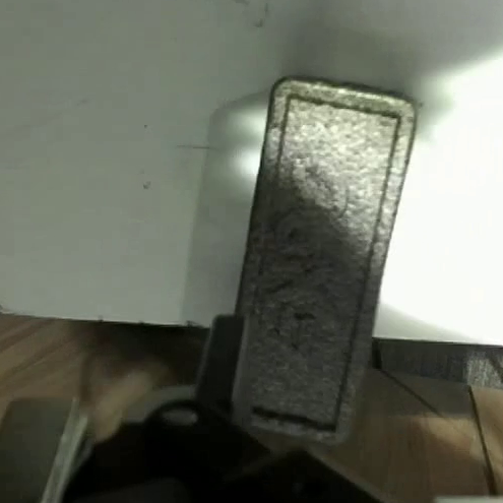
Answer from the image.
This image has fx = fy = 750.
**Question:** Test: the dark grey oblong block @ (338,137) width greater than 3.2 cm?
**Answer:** yes

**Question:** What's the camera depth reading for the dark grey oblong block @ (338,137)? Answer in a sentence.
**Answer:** From the viewpoint of this photo, the dark grey oblong block @ (338,137) is 24.7 cm away.

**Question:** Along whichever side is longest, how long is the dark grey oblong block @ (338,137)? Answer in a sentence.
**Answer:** Taking its longest dimension, the dark grey oblong block @ (338,137) measures about 12.3 cm.

